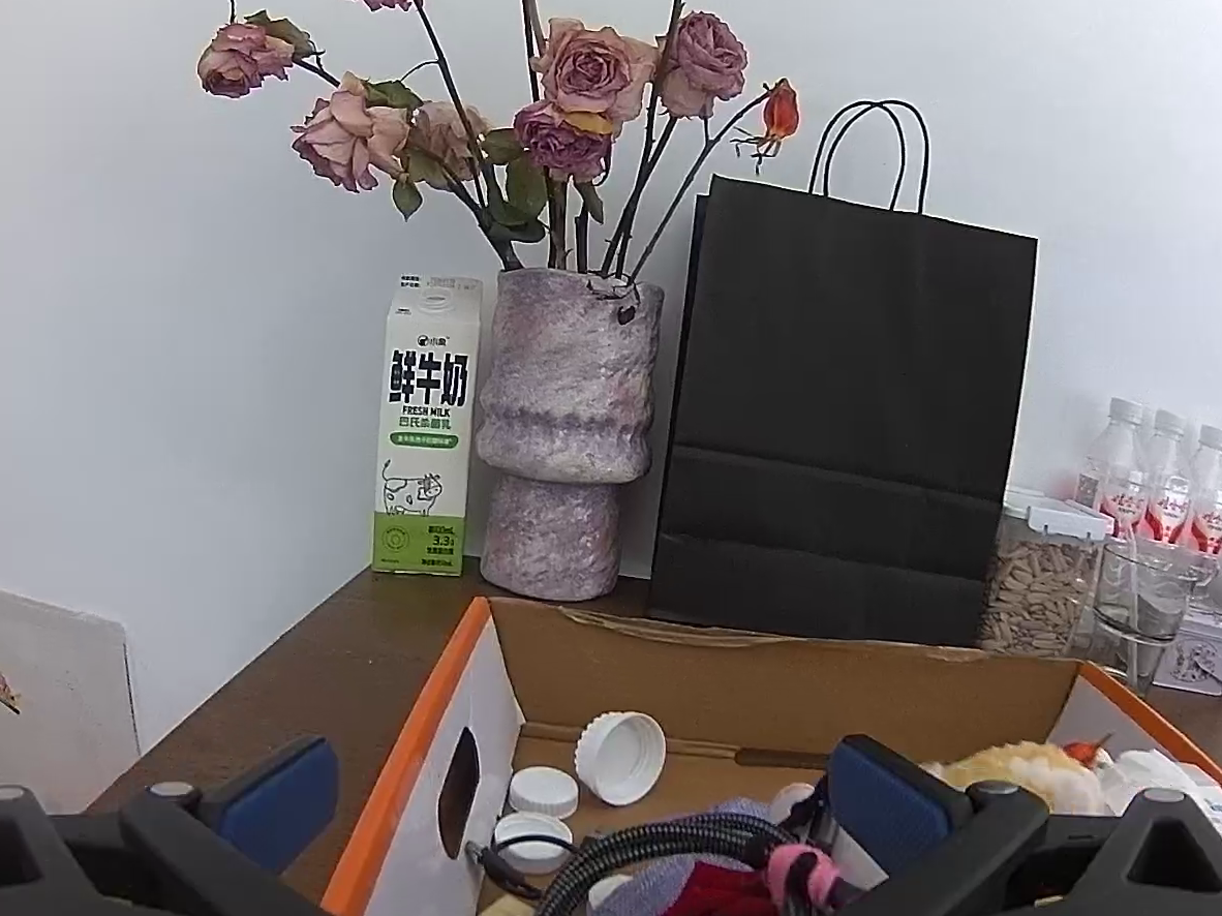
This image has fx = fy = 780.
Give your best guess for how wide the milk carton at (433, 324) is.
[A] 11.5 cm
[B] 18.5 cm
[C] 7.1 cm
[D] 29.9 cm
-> [C]
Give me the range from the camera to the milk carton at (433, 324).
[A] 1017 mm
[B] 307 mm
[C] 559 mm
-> [C]
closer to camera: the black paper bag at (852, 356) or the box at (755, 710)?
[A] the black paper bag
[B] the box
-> [B]
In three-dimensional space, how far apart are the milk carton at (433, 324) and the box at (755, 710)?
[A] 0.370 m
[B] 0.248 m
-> [A]
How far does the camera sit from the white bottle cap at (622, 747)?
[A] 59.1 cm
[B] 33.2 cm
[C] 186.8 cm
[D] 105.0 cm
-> [B]
